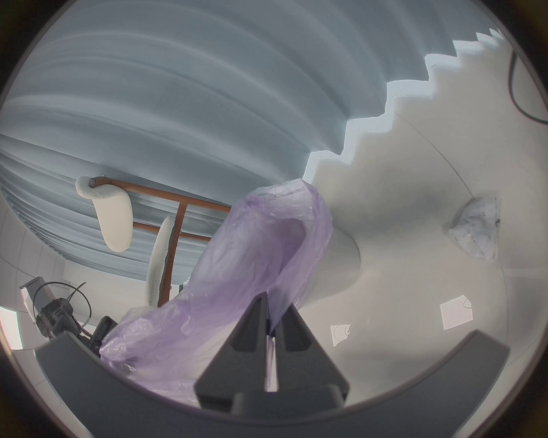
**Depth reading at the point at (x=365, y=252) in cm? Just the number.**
32.5

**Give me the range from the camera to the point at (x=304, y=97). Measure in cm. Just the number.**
29.0

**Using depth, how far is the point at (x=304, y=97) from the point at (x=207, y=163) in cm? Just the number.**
38.5

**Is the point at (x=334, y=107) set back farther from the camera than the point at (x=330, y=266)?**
yes

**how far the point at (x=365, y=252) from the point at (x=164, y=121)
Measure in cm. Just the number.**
61.7

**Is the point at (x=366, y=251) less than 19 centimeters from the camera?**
no

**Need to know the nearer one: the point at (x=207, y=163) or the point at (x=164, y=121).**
point at (x=164, y=121)

